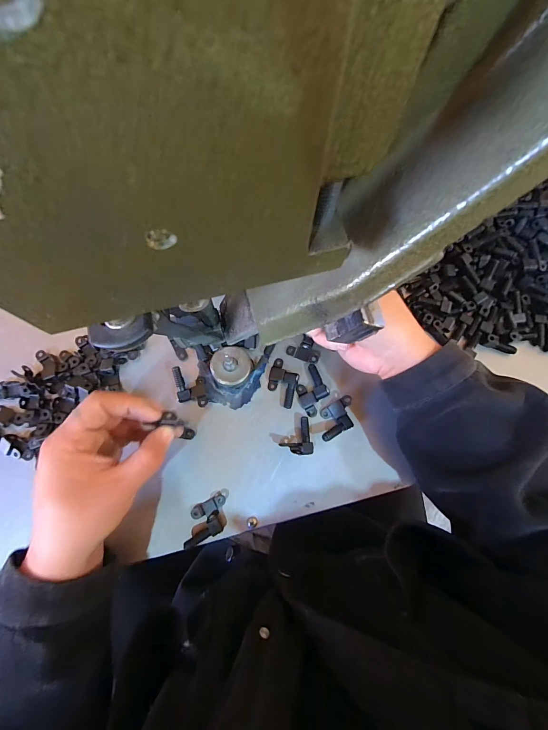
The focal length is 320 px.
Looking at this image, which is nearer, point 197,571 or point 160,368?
point 160,368

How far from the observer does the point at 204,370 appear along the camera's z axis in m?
0.33

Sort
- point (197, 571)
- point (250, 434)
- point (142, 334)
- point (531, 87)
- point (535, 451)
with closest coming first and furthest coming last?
point (531, 87), point (142, 334), point (535, 451), point (250, 434), point (197, 571)

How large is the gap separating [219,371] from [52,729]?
0.27 metres

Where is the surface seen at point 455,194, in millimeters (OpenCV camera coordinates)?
(51, -49, 90)

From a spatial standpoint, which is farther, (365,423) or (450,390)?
(365,423)

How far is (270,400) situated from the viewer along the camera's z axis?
321 millimetres

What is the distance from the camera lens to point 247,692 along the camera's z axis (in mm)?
212

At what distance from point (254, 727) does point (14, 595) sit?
173 millimetres

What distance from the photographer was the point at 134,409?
9.12 inches

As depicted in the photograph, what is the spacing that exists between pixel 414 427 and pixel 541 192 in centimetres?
32.0

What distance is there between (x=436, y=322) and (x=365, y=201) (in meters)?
0.26

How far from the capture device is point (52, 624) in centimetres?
20.9

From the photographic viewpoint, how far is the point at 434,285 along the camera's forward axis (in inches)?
13.37

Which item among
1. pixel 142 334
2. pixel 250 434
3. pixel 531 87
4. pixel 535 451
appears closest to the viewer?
pixel 531 87

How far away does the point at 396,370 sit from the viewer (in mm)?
257

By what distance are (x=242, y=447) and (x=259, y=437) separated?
0.064 ft

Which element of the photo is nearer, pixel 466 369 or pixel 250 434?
pixel 466 369

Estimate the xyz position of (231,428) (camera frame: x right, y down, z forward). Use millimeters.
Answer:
(-42, 63, 317)

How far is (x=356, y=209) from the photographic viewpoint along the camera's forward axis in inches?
4.47

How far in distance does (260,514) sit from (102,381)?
20.4 centimetres

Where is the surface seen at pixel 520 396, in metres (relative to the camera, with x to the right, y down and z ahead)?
(0.191, 0.024, 0.246)

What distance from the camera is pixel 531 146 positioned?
7.7cm
